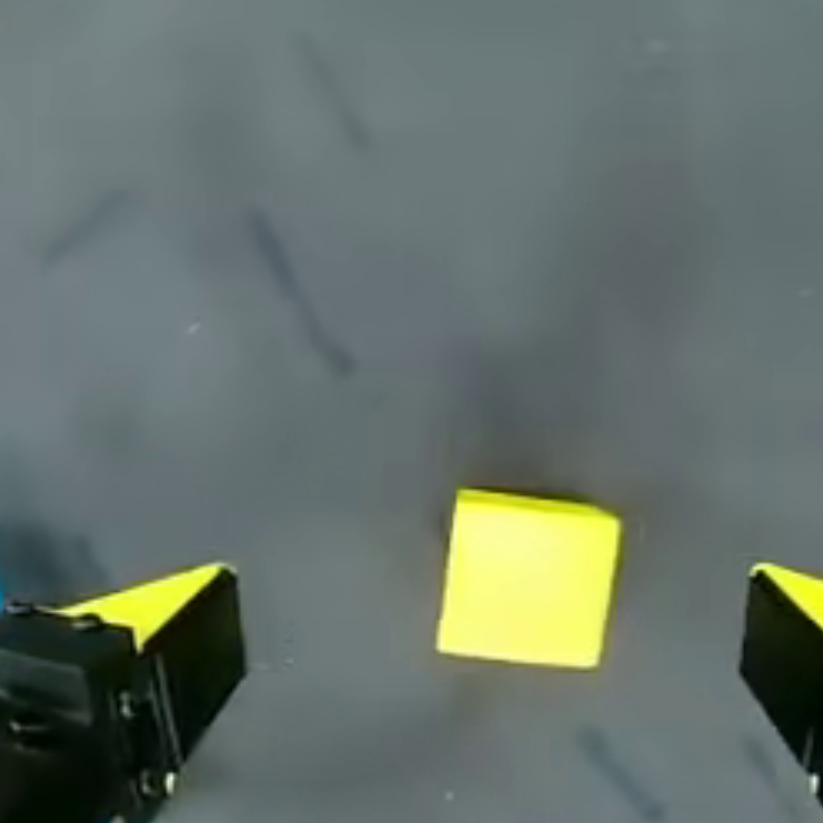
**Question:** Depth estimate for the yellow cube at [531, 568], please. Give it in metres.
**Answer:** 0.126

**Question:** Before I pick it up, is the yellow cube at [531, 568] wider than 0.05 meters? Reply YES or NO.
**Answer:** NO

